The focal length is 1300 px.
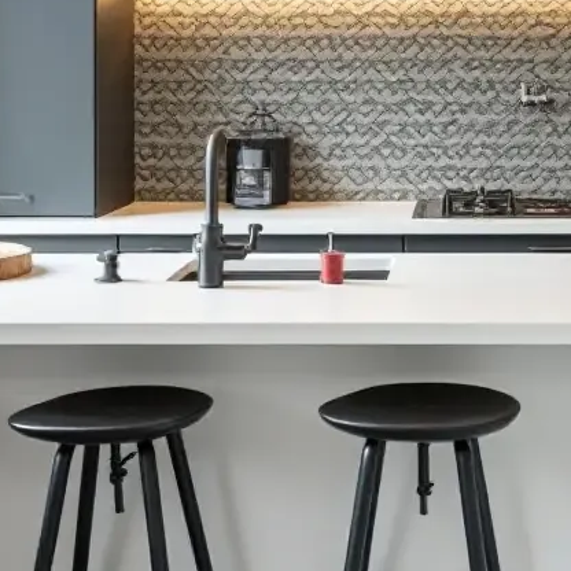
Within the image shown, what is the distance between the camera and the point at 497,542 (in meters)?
2.70

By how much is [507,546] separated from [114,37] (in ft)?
7.60

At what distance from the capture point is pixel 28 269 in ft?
9.85

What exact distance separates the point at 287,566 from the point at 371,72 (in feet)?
7.27

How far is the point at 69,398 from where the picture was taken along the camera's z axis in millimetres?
2556

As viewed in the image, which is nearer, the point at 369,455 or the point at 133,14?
the point at 369,455

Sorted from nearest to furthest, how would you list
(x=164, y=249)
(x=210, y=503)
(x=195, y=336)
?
(x=195, y=336), (x=210, y=503), (x=164, y=249)

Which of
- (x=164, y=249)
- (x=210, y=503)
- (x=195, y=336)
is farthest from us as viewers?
(x=164, y=249)

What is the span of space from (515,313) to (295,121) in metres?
2.32

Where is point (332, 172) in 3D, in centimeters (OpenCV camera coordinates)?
(17, -40, 458)

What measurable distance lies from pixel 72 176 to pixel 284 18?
98 cm

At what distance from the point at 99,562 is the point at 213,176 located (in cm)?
82

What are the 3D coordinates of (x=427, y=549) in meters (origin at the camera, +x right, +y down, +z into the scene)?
(0.29, 0.53, 2.72)

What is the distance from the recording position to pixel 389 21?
4488 mm

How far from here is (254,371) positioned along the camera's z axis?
2707 millimetres

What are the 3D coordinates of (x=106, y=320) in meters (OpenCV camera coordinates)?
(-0.31, 0.06, 2.37)

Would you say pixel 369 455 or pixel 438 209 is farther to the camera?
pixel 438 209

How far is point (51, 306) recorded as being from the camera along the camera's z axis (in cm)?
251

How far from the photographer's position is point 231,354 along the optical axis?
2710mm

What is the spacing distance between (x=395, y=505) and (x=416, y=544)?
0.09m

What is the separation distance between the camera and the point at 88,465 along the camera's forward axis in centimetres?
259

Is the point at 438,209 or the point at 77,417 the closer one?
the point at 77,417

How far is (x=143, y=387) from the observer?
2.60 m
